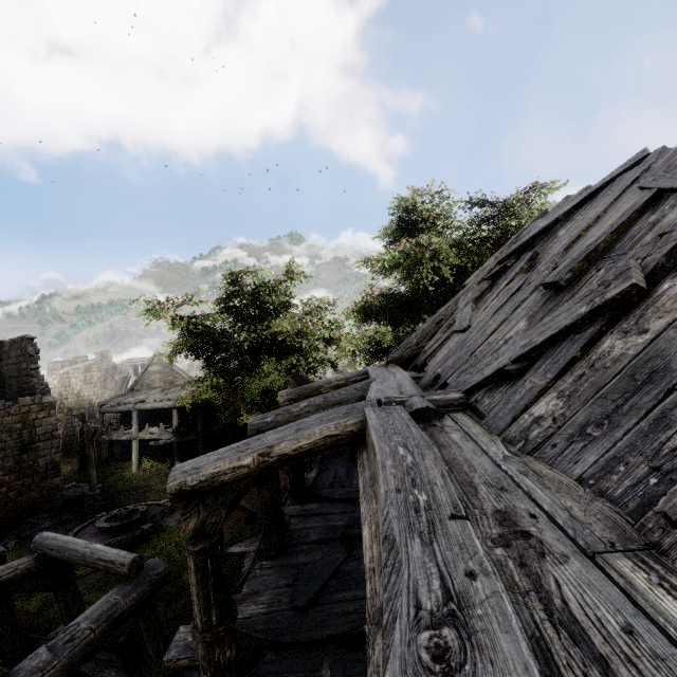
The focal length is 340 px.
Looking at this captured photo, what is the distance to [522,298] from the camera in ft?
14.5

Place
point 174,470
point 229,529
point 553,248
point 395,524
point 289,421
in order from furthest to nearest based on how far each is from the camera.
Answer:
point 229,529 > point 289,421 > point 553,248 > point 174,470 > point 395,524

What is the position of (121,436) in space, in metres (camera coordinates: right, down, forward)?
(-16.77, 7.55, 26.11)

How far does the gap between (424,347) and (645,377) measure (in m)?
5.23

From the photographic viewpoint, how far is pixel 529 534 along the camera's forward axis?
141cm

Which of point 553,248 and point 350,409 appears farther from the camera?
point 553,248

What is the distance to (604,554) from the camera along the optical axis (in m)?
1.25

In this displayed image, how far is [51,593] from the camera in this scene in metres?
11.1

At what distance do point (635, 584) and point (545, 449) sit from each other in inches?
41.7

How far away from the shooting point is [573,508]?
156cm

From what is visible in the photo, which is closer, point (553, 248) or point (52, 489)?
point (553, 248)

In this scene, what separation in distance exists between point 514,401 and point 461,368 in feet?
5.52

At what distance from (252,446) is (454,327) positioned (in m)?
3.96

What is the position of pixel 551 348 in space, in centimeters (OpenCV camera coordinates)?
(177, 8, 282)

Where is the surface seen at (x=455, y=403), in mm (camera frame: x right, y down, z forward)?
(1233, 686, 3570)

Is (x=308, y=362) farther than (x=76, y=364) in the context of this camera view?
No

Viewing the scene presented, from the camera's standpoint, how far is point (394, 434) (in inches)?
103

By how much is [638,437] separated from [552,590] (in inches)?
39.1

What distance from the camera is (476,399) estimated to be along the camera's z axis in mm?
3396

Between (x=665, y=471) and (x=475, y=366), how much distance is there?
2.38 meters

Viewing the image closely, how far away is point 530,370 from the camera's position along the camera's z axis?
2.86 metres

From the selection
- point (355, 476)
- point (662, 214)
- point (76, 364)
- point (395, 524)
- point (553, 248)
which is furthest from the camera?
point (76, 364)

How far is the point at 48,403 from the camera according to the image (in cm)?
1898
